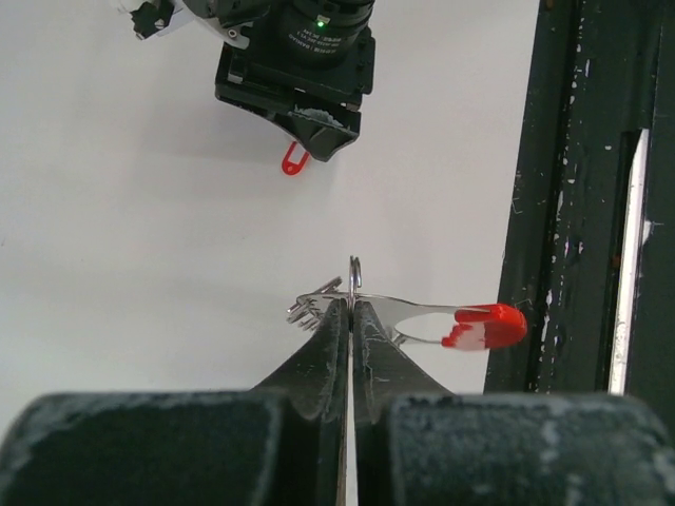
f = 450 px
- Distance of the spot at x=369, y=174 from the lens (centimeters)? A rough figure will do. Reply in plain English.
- The range from the camera to the spot at x=369, y=174 is 40 cm.
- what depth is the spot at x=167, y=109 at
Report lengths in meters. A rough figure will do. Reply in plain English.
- Relative to the camera, the spot at x=167, y=109 sits at a depth of 0.48 m.
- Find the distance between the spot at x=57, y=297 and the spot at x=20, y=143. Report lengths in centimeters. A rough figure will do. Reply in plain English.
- A straight line from the spot at x=57, y=297 to the spot at x=20, y=143 would be 20 cm long.
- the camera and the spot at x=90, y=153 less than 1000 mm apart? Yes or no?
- Yes
